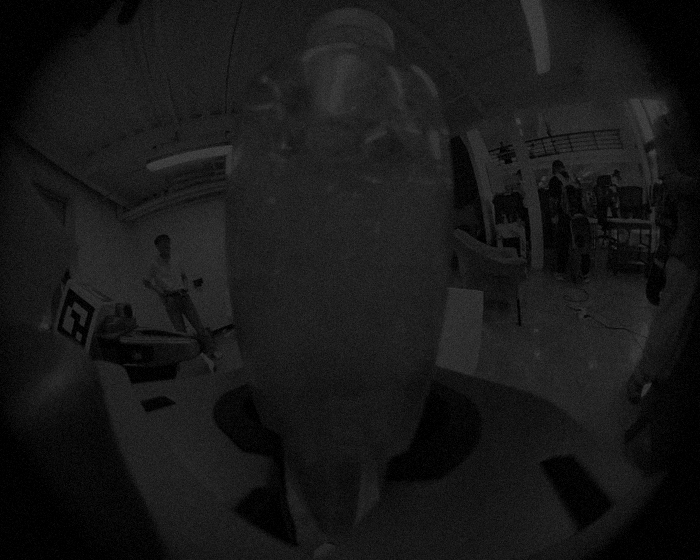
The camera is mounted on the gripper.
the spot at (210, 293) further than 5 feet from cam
yes
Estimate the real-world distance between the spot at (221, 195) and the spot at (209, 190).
About 1.0 feet apart.
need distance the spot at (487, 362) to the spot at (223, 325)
It comes to 12.5 feet.
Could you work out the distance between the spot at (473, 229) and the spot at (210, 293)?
roughly 16.7 feet
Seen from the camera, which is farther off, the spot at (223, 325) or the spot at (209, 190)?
The spot at (223, 325) is the farther one.
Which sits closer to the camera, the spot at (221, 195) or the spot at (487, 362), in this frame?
The spot at (487, 362).
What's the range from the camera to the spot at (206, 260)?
8.1 feet, roughly.
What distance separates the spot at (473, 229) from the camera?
Maybe 8.7 feet.
